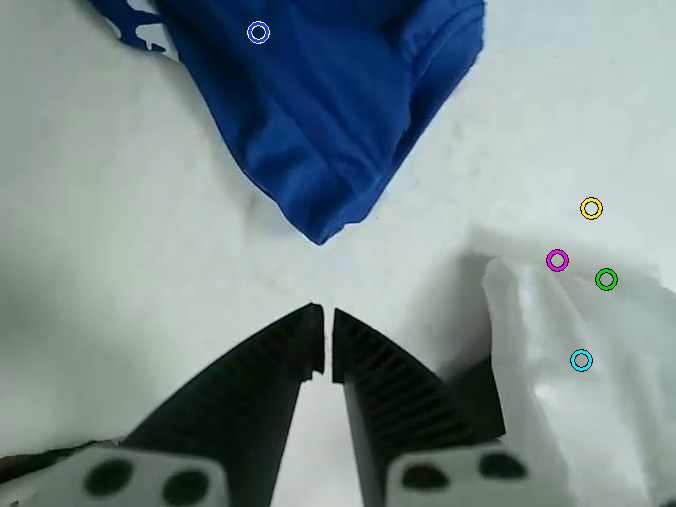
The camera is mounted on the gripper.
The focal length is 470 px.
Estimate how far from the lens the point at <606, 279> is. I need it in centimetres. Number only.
30.1
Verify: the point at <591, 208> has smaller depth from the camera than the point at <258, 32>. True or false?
False
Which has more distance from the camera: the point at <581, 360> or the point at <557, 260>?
point at <557, 260>
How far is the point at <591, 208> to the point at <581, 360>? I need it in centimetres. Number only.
10.7
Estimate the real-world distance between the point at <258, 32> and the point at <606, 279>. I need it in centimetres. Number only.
25.0
